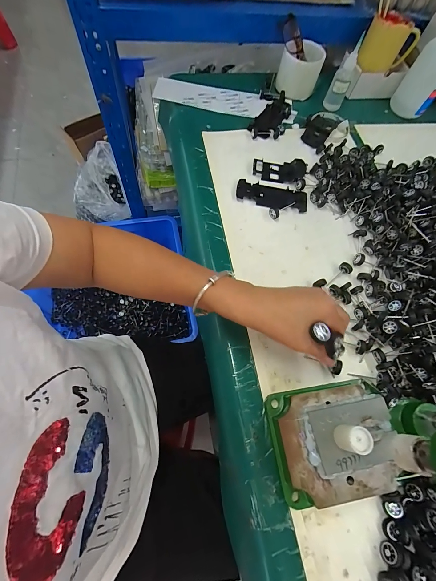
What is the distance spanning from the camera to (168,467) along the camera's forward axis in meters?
0.501

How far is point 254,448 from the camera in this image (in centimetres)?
31.2

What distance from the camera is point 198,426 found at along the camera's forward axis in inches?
43.35

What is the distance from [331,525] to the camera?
0.288 metres

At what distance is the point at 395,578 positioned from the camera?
10.35 inches

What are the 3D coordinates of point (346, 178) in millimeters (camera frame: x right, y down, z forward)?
(234, -203, 480)

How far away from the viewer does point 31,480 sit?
6.94 inches

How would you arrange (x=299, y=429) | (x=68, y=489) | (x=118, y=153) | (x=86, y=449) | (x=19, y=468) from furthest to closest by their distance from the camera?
1. (x=118, y=153)
2. (x=299, y=429)
3. (x=86, y=449)
4. (x=68, y=489)
5. (x=19, y=468)

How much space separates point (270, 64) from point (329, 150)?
526mm

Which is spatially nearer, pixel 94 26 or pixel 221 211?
pixel 221 211

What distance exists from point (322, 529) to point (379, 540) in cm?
6.3

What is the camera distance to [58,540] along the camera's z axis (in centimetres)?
18.3

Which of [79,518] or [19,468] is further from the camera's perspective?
[79,518]

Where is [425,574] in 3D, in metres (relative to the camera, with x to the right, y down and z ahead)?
(0.206, 0.282, 0.262)

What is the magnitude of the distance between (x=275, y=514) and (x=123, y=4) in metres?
0.831

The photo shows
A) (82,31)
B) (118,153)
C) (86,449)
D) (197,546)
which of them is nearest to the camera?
(86,449)

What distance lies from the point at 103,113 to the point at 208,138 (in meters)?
0.313

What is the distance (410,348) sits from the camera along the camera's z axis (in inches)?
14.13

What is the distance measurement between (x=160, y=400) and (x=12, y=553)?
0.398 m

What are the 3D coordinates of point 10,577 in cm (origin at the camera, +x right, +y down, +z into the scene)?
(-12.2, 16.8, 15.4)

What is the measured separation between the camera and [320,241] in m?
0.440

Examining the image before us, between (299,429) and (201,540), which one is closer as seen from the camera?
(299,429)

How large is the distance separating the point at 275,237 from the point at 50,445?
0.384 m
